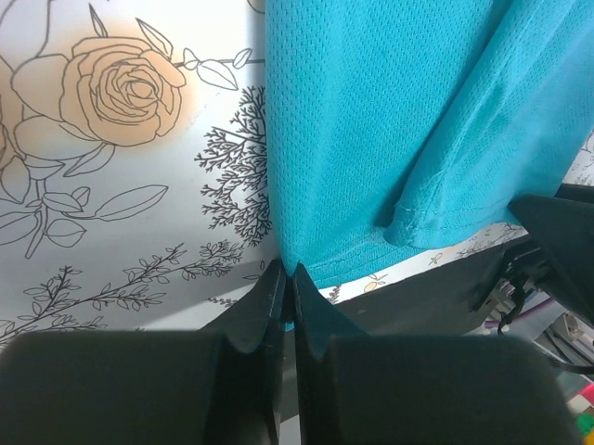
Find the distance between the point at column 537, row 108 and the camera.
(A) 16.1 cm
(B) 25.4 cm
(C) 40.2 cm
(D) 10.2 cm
(A)
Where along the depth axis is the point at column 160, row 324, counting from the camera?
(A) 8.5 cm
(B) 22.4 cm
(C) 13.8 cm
(C)
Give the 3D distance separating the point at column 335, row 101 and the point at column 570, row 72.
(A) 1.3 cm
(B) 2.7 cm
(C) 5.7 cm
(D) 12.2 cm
(D)
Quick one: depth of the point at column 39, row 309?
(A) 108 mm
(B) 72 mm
(A)
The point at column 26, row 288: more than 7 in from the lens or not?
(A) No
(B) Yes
(A)
